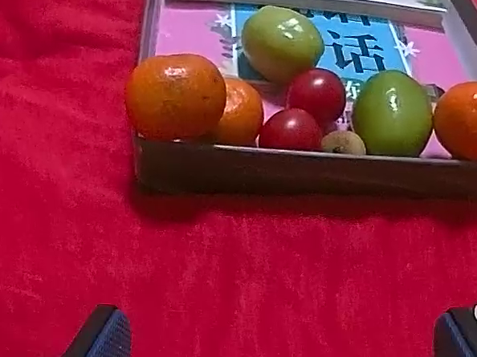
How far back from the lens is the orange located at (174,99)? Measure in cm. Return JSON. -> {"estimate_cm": 18.4}
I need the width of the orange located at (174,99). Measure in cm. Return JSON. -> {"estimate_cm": 4.0}
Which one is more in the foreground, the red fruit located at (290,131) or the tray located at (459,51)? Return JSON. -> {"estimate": "red fruit"}
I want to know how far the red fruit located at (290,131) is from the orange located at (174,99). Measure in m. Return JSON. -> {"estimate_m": 0.066}
